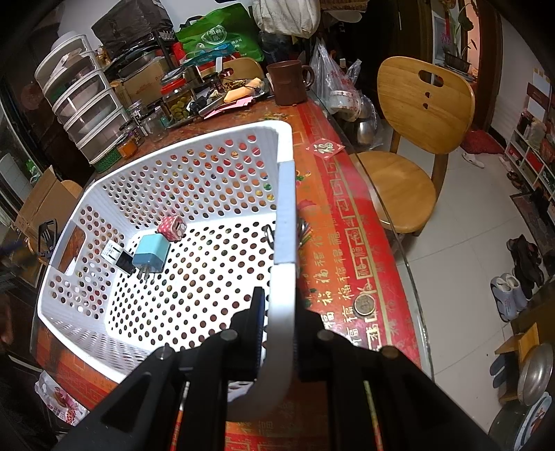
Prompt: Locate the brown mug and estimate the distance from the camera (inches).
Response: 286,82, 16.9 inches

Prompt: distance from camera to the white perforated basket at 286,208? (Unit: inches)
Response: 4.4

